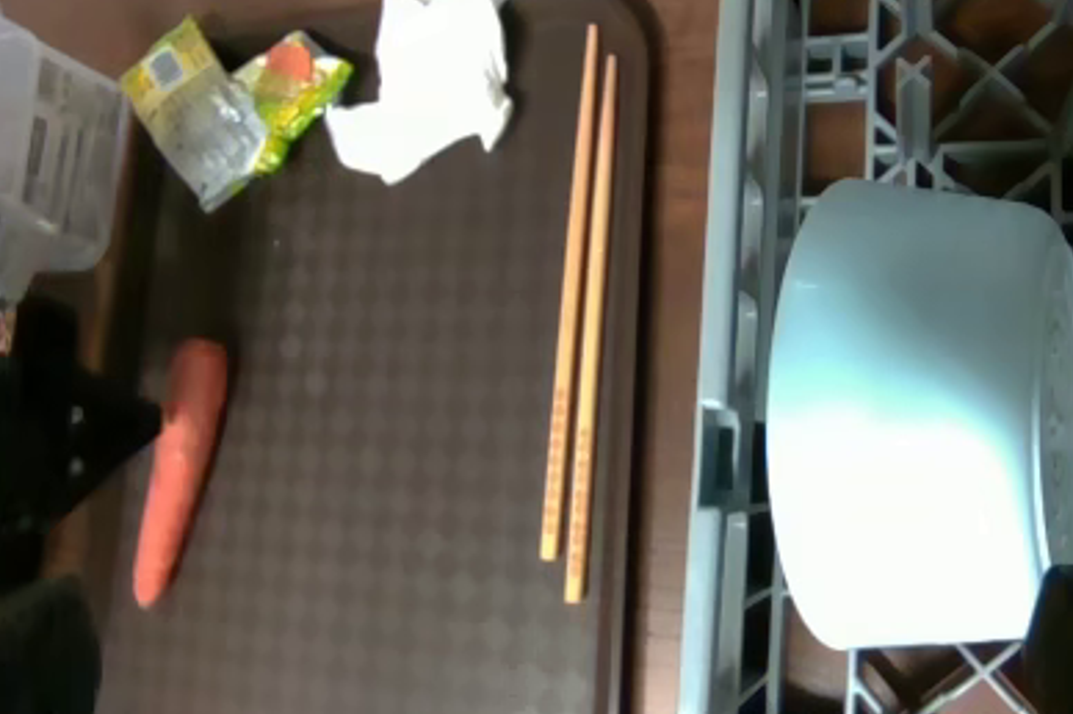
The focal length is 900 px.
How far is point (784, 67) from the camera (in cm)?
33.7
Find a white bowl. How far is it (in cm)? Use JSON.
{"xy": [927, 408], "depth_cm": 17.4}
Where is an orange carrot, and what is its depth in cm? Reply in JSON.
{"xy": [203, 366], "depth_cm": 45.5}
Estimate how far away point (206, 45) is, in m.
0.479
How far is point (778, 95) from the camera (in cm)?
32.7
